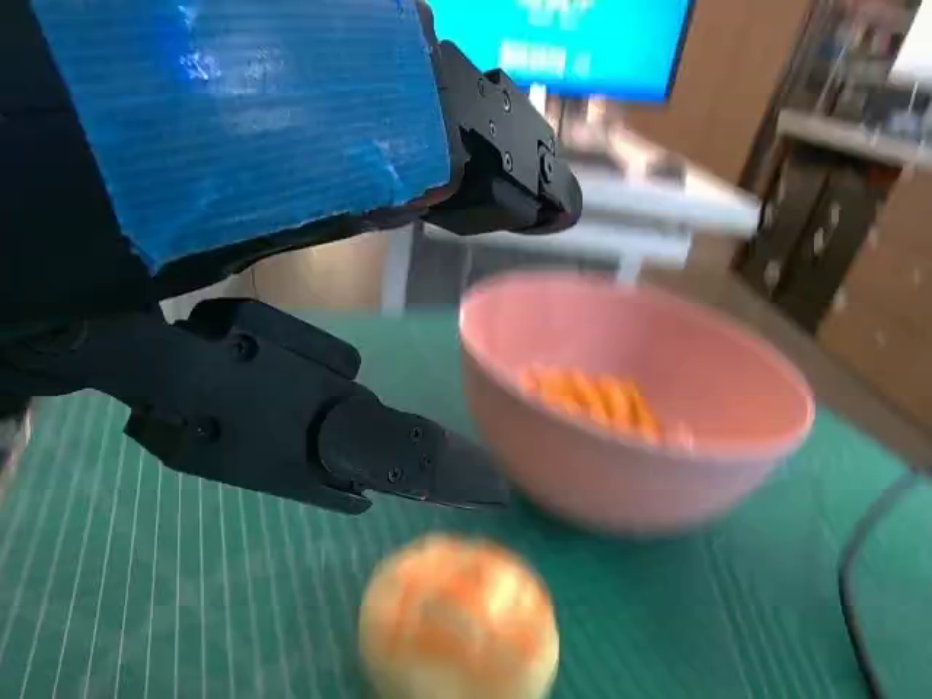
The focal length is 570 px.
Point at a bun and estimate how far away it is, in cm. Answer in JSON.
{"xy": [459, 619], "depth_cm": 19.5}
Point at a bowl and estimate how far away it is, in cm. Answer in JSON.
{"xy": [641, 466], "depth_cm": 24.5}
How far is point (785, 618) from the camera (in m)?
0.290
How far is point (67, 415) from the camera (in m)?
0.319
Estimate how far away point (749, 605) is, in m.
0.293
